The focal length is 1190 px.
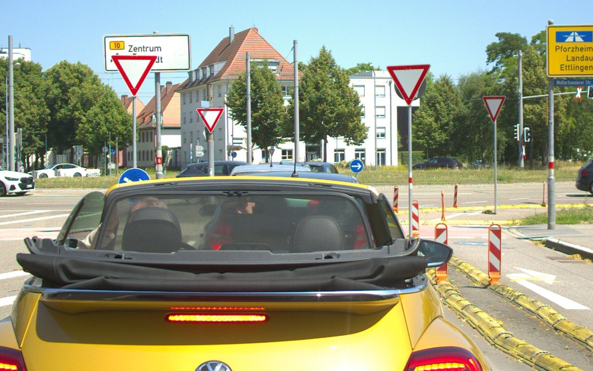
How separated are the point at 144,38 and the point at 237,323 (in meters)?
22.5

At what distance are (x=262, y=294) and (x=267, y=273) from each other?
0.10m

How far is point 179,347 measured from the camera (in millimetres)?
3458

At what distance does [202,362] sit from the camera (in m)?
3.47

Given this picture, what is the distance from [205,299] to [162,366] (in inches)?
11.8

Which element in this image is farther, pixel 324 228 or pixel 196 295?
pixel 324 228

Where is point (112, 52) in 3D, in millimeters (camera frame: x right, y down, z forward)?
(-3844, -2747, 24959)

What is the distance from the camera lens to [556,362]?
8749mm

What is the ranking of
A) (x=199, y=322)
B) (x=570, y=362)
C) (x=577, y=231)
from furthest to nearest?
(x=577, y=231) > (x=570, y=362) > (x=199, y=322)

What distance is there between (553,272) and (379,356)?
13.7 m

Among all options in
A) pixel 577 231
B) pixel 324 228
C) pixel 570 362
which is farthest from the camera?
pixel 577 231

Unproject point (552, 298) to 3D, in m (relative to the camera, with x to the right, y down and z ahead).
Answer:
(2.92, 1.27, 13.58)

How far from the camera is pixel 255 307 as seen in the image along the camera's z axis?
11.9 feet

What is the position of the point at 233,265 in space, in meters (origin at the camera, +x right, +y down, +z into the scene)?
(-0.24, 0.31, 4.67)

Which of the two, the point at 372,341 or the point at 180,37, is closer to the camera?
the point at 372,341

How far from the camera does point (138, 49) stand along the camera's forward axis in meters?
25.4

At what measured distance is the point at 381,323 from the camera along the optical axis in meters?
3.49

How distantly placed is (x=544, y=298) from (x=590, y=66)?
12940 mm

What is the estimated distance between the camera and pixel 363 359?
345 cm

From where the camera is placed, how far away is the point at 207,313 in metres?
3.59

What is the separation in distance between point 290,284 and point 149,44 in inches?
870

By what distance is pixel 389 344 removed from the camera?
354 cm
